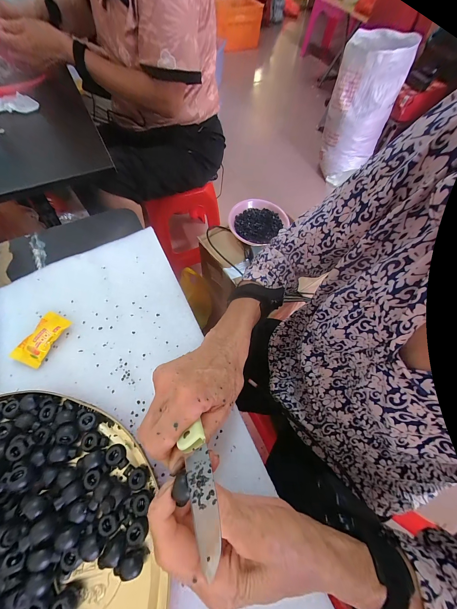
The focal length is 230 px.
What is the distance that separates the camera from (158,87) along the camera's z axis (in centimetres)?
52.3

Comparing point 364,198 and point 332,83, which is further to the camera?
point 332,83

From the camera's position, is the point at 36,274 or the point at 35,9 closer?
the point at 36,274

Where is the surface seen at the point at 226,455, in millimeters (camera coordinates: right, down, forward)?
(-2, 148, 227)

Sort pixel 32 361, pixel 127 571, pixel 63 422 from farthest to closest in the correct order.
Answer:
pixel 32 361
pixel 63 422
pixel 127 571

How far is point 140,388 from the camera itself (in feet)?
0.832

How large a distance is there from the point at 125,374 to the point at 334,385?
10.75 inches

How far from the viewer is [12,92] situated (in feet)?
1.658

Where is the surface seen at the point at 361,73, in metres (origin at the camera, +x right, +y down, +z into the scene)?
(0.626, -1.087, 1.083)

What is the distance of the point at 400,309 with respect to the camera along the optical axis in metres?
0.209

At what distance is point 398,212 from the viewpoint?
0.676 ft

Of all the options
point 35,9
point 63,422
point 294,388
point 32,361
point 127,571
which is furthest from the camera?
point 35,9

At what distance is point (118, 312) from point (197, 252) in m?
0.812

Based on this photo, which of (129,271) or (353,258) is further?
(129,271)

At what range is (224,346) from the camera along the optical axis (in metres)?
0.239

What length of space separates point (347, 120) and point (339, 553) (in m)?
1.738

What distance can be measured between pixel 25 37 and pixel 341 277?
81.3 cm

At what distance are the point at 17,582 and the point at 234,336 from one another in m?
0.250

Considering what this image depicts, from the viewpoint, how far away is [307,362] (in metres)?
0.343

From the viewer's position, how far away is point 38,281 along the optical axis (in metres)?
0.301

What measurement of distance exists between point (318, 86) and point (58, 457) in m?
2.945

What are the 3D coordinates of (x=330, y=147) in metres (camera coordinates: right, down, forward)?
(0.627, -0.961, 1.407)

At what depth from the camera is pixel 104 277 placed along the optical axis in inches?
12.09
